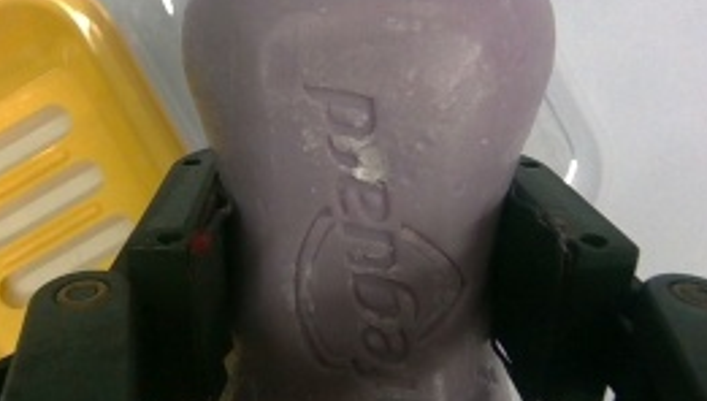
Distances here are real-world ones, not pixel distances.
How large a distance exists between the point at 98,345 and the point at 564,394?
5.8 cm

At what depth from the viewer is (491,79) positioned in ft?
0.250

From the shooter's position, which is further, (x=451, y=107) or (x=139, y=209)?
(x=139, y=209)

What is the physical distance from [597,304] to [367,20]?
0.147ft

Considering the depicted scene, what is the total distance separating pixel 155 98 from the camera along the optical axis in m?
0.134

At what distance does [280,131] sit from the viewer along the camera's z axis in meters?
0.075

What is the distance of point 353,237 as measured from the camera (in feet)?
0.255

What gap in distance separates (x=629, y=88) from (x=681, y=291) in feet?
0.409

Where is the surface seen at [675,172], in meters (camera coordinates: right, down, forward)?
(0.097, -0.009, 0.186)

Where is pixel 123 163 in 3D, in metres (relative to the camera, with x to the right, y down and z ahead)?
(-0.064, -0.010, 0.157)

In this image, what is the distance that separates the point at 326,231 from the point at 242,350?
0.022m

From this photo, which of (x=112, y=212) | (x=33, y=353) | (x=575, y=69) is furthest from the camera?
(x=575, y=69)

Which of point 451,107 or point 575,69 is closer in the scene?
point 451,107

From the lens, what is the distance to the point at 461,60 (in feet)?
0.244

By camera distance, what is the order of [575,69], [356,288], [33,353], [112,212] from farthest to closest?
[575,69] > [112,212] > [356,288] > [33,353]

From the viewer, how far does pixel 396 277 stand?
7.9cm

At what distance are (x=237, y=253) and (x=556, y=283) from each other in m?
0.042

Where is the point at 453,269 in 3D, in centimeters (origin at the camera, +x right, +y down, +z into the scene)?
(1.3, 0.9, 8.1)

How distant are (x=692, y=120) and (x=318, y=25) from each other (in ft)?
0.507

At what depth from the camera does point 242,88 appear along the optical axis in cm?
7.5

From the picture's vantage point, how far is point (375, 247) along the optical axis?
78 mm

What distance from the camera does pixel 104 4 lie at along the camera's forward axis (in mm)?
158

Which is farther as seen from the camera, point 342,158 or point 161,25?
point 161,25
